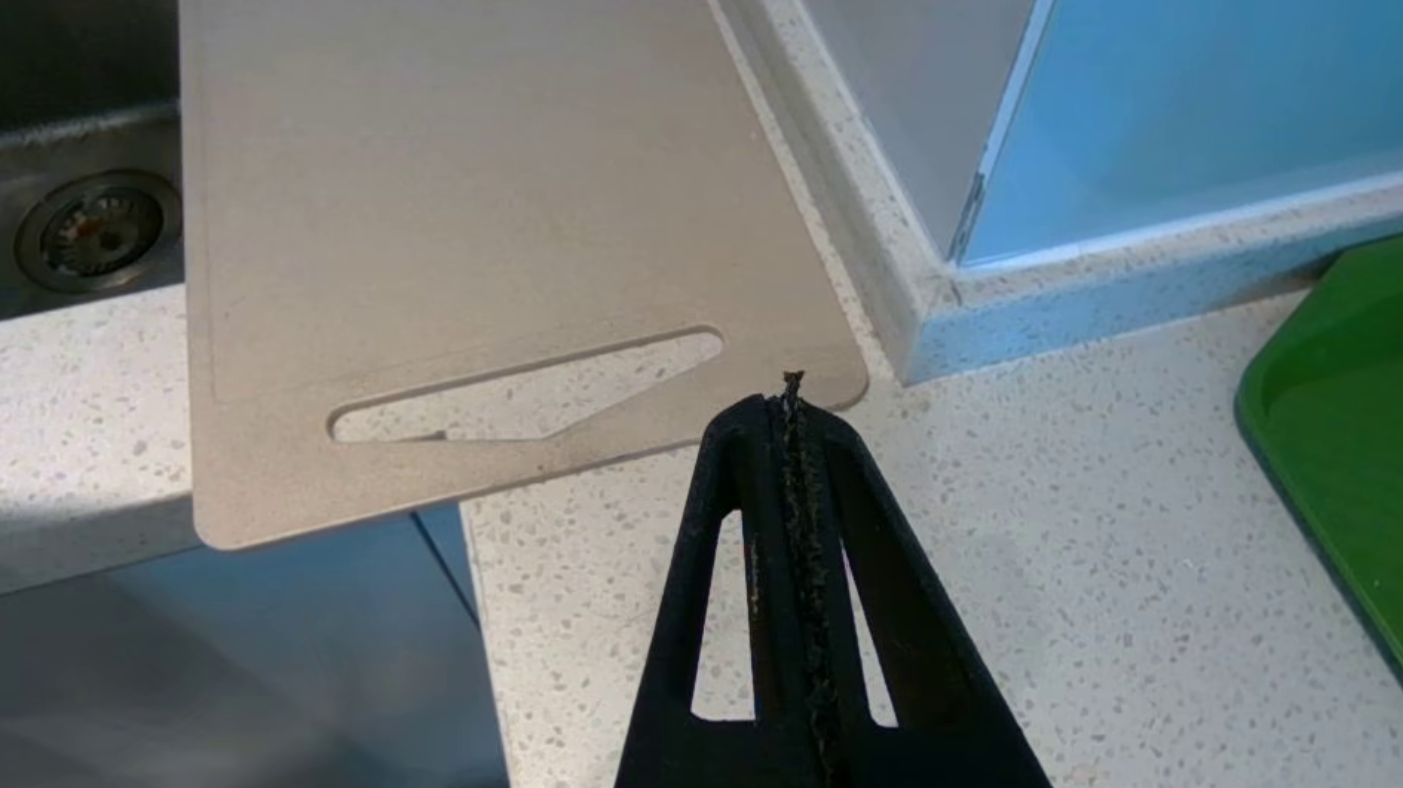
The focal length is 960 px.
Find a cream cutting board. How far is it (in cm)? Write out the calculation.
Pixel: (489, 204)
Edges: (186, 238), (798, 215)
Size in pixels = sqrt((798 - 186)**2 + (238 - 215)**2) = 612 px
True size ~ 25.3 cm
Depth = focal length * true size / size in pixels = 960 * 25.3 / 612 = 39.7 cm
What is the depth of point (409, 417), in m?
0.353
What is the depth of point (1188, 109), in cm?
27.8
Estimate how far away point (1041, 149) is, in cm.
27.7
